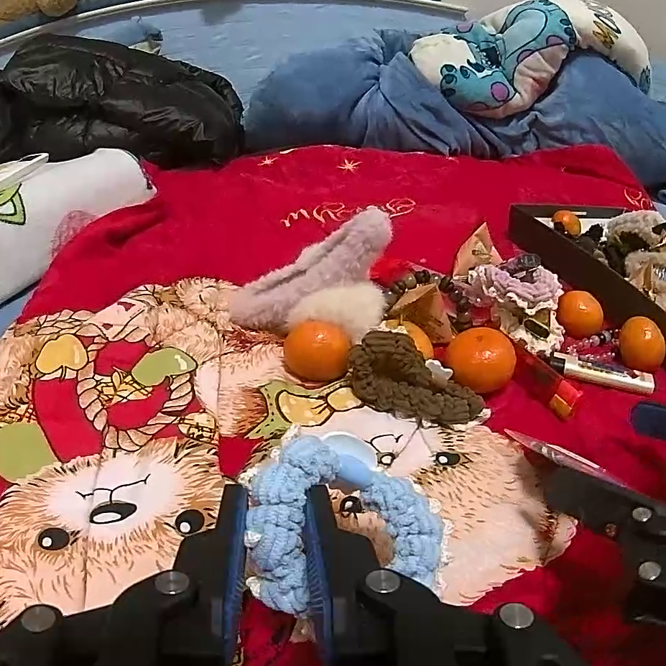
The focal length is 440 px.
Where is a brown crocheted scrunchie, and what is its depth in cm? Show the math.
Pixel: (392, 380)
Edge pixels: (357, 344), (450, 424)
Apparent size = √((450 - 357)² + (424 - 344)²) = 123 px
Real size ≈ 6.4 cm
Distance from the camera = focal length × real size / apparent size = 440 × 6.4 / 123 = 22.9 cm
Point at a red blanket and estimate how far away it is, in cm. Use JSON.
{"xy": [117, 399], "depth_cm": 23.1}
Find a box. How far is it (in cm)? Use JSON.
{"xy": [608, 289], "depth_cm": 27.9}
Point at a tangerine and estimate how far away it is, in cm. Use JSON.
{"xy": [484, 358], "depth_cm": 22.6}
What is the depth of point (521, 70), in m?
0.566
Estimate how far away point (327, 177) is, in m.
0.585
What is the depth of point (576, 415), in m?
0.212
